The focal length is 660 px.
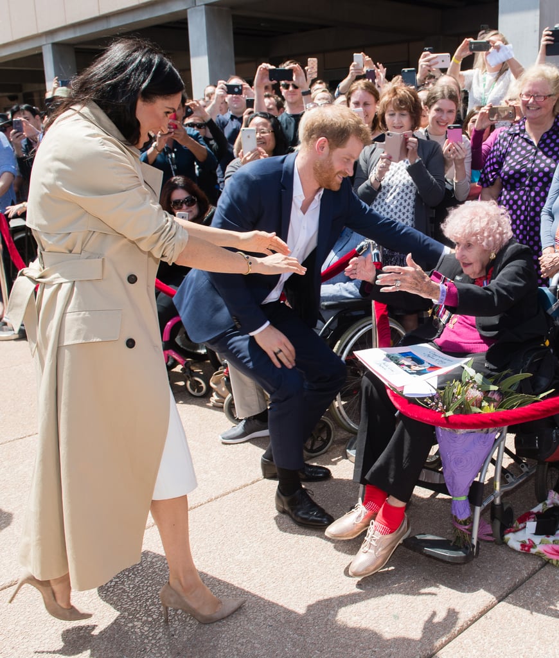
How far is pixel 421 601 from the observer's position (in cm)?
244

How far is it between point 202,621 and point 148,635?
0.63ft

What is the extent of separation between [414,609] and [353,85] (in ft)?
13.2

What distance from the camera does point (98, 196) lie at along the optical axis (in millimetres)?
1963

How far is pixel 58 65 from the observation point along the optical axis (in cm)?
1777

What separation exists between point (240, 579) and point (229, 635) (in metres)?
0.32

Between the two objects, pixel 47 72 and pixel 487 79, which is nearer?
pixel 487 79

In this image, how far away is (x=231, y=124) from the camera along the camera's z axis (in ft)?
22.4

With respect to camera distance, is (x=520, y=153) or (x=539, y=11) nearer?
(x=520, y=153)

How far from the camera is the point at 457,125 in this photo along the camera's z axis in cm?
405

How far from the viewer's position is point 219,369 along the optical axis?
4391mm

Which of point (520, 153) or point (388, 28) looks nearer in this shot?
point (520, 153)

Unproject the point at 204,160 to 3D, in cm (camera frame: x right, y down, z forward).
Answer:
(-67, -150, 588)

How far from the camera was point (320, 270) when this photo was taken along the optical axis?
10.4ft

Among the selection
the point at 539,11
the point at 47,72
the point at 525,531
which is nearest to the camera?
the point at 525,531

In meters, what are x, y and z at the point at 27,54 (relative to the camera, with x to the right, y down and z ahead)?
(-7.31, -7.96, 19.25)

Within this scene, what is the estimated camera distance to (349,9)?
56.2 ft

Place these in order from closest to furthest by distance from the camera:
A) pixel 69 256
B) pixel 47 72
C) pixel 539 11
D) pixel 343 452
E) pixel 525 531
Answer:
pixel 69 256, pixel 525 531, pixel 343 452, pixel 539 11, pixel 47 72

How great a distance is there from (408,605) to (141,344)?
136 centimetres

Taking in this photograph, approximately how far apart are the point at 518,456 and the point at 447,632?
3.61 feet

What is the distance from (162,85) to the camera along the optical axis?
2.06 meters

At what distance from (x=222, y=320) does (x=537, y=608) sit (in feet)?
5.68

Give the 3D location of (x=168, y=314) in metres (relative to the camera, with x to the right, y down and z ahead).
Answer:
(-0.76, -0.10, 4.52)
